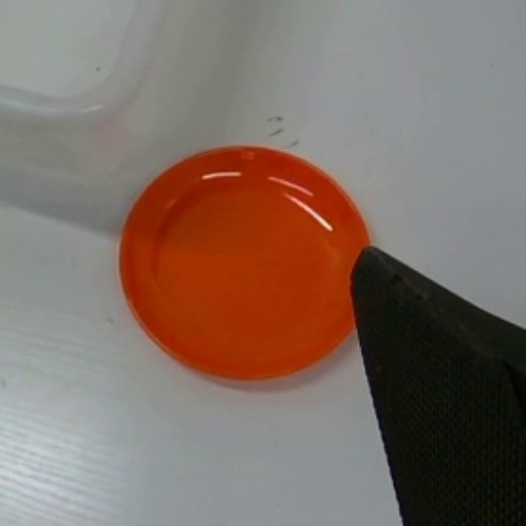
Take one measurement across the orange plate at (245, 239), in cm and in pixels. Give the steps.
True size ≈ 14.6 cm
Edge pixels: (220, 376), (261, 149)
Size in the image = sqrt((261 - 220)^2 + (376 - 149)^2) = 231 px
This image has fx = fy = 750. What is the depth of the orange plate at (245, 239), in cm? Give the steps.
Depth = focal length * true size / size in the image = 750 * 14.6 / 231 = 47.4 cm
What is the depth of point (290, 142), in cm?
49.7
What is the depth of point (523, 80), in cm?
50.8
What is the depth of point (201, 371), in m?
0.424
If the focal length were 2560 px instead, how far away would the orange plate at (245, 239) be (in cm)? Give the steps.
Depth = focal length * true size / size in the image = 2560 * 14.6 / 231 = 161.8 cm
